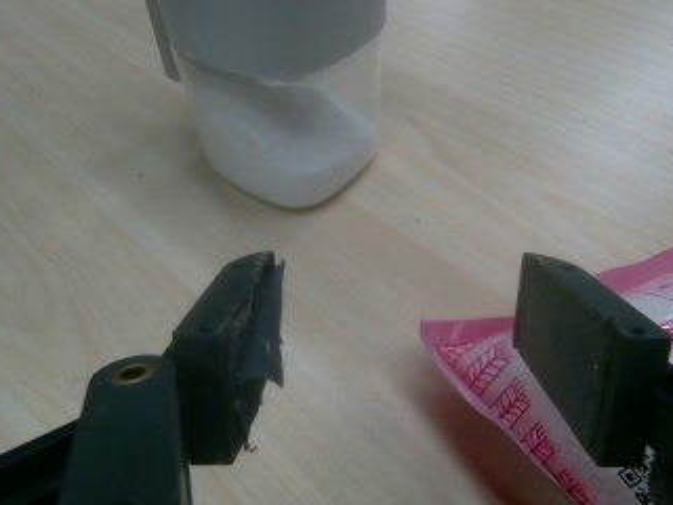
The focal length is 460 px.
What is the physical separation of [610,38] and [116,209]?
0.34 metres

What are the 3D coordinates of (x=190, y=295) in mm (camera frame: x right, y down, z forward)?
(-59, 18, 188)

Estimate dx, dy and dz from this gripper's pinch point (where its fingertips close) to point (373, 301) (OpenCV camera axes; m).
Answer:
(0.001, 0.013, 0.071)

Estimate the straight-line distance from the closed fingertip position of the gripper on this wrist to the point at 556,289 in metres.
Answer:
0.04

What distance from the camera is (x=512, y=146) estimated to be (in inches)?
9.46

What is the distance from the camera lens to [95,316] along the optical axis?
18.3 centimetres

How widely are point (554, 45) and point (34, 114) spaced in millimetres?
335

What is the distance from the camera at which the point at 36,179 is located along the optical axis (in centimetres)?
23.5

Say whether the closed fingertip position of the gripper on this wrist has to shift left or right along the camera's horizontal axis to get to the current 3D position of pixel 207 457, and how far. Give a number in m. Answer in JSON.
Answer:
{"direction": "left", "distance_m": 0.029}

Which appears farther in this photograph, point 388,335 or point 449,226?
point 449,226

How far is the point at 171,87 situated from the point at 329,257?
167mm

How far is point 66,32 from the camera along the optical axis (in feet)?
1.09

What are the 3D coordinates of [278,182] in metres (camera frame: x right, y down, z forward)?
(-0.025, -0.031, 0.200)

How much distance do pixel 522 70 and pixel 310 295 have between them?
214 mm

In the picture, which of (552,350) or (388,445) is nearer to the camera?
(552,350)

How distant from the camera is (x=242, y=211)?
0.707ft

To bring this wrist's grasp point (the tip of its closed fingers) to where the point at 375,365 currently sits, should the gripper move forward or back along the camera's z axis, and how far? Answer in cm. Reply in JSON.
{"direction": "forward", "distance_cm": 5.4}

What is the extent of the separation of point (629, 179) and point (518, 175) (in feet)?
0.18

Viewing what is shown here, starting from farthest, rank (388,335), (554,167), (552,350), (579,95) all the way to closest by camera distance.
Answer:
1. (579,95)
2. (554,167)
3. (388,335)
4. (552,350)

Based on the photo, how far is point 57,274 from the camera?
19.7 cm

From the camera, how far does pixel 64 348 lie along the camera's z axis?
0.574 feet

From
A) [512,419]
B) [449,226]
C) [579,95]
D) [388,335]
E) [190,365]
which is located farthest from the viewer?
[579,95]

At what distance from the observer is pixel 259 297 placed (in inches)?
2.80

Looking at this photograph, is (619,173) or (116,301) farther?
(619,173)

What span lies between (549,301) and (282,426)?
0.10m

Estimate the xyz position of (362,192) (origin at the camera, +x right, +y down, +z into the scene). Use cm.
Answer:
(1.3, -2.9, 22.1)

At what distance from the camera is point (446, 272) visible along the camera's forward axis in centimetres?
19.0
